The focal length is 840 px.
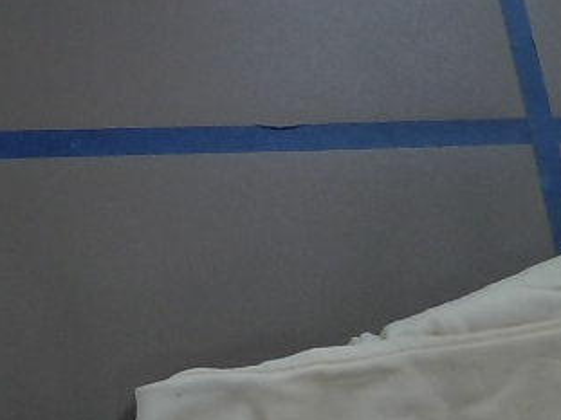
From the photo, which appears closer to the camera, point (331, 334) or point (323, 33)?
point (331, 334)

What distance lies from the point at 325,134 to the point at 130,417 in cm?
11.8

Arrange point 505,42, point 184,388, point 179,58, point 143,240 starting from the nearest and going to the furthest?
point 184,388 < point 143,240 < point 179,58 < point 505,42

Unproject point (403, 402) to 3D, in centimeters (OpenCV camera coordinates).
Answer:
(3.6, 5.8, 25.5)

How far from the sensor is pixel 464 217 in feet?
0.973

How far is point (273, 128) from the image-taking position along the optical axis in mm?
294

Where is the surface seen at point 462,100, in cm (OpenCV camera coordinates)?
(6.5, -3.9, 31.2)

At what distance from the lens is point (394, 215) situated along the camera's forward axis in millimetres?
292

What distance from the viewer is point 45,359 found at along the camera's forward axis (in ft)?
0.831

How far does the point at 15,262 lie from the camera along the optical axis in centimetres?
26.1

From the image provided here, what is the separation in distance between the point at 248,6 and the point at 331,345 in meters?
0.127

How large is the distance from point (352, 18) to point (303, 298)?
10.8 cm

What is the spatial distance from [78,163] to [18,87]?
3.5 cm

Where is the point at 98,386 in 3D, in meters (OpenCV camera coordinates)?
(-0.056, 0.055, 0.254)

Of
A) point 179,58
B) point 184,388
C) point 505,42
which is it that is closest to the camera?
point 184,388

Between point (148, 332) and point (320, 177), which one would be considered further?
point (320, 177)

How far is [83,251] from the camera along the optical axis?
0.875ft

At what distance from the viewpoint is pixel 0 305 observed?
0.840ft

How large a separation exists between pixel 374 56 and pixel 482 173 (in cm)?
5.7

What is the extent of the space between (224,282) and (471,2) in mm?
145

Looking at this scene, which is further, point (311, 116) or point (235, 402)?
point (311, 116)

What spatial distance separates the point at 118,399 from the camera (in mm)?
254

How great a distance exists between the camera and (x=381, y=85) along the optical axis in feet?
1.009
